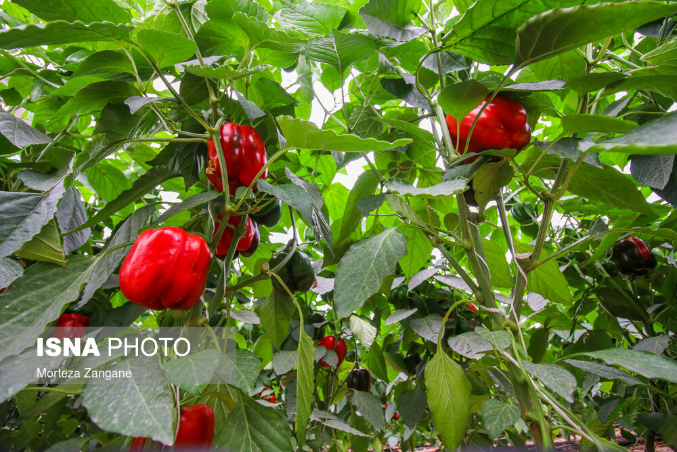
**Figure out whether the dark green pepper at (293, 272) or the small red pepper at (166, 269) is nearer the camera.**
small red pepper

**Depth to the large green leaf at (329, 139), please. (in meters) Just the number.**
0.410

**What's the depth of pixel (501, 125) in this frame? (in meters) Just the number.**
0.515

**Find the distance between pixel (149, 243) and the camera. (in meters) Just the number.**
0.482

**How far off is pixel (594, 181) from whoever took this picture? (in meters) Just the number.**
0.500

